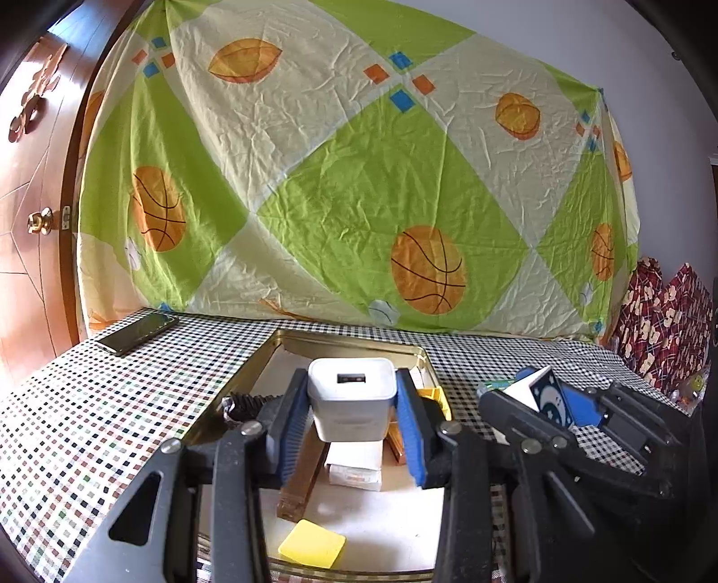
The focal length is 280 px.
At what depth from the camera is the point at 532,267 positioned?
0.49 meters

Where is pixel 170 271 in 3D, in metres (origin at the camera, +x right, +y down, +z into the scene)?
(-0.325, -0.063, 0.413)

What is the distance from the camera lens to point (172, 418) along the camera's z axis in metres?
0.21

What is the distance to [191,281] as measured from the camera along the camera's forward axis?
1.427ft

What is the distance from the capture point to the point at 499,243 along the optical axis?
46.8 cm

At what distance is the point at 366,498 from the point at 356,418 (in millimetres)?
107

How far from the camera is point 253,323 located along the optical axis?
0.48 metres

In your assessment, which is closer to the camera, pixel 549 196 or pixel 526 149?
pixel 526 149

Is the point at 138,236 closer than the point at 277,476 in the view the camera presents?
No

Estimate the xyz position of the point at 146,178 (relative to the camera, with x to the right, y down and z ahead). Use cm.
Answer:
(-37.6, -23.5, 35.6)

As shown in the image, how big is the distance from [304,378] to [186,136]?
51.0 centimetres

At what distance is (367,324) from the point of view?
52.4 centimetres

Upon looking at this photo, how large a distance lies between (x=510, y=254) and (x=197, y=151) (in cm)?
62.9

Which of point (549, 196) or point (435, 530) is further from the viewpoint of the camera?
point (549, 196)

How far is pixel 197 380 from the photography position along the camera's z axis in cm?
28.7

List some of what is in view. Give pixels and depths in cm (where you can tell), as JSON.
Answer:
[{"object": "white USB charger block", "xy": [351, 397], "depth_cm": 10.6}, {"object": "checked tablecloth", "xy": [90, 426]}, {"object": "dark phone", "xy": [137, 332], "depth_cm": 35.0}, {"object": "white carton", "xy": [355, 469], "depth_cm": 17.0}, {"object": "gold tin tray", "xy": [287, 345], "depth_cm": 35.7}, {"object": "yellow square", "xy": [313, 543]}]

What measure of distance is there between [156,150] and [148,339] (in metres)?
0.34

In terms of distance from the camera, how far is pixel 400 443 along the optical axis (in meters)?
0.21
